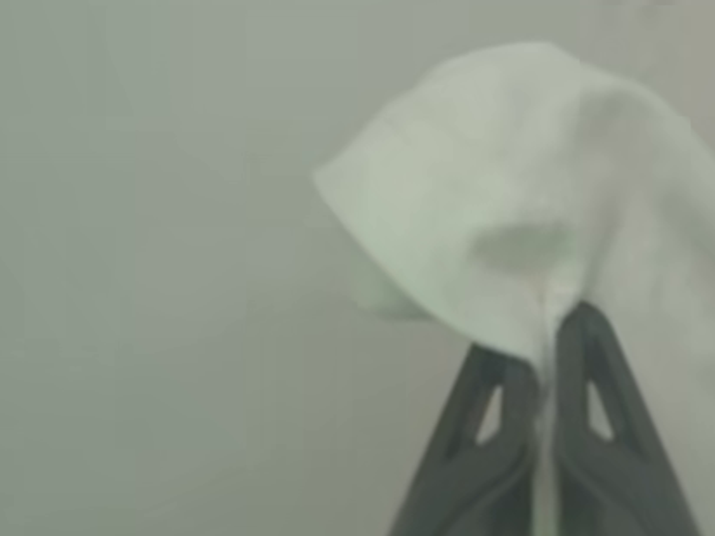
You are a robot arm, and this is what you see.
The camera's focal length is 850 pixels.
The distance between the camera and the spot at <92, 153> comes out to 27 cm.
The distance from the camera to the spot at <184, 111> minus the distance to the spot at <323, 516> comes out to -5 cm.
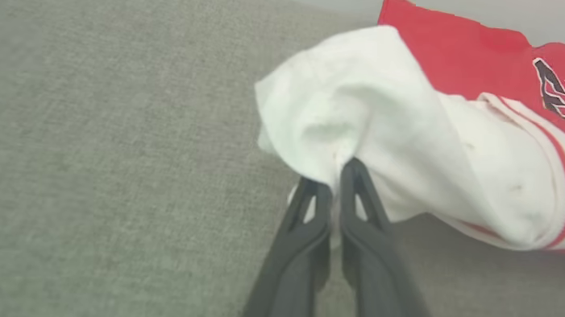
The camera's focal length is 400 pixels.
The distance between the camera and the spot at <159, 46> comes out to 22 cm.
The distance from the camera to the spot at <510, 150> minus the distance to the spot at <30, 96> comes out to -7 cm.
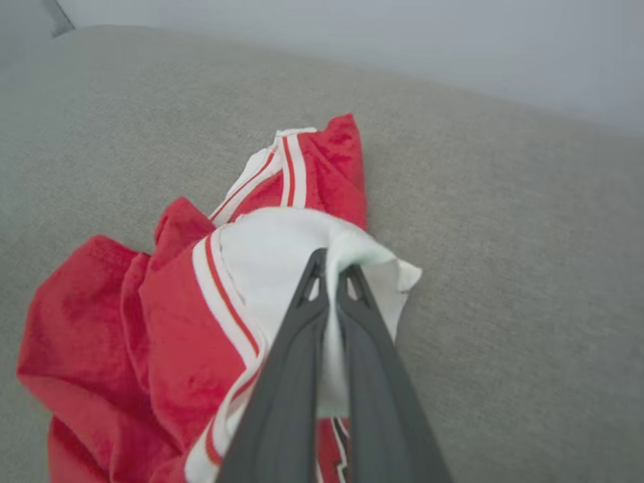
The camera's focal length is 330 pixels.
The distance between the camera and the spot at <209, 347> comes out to 14 cm.
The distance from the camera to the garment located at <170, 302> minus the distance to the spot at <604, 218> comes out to -7 cm.
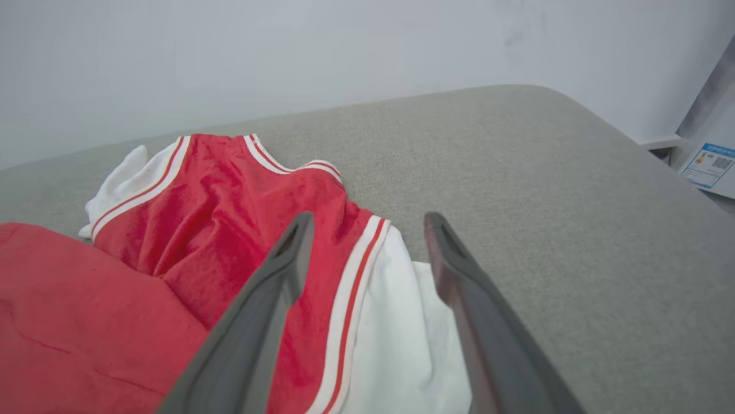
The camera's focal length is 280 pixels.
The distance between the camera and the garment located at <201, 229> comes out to 23 cm.
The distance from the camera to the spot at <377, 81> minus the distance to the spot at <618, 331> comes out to 42 cm.
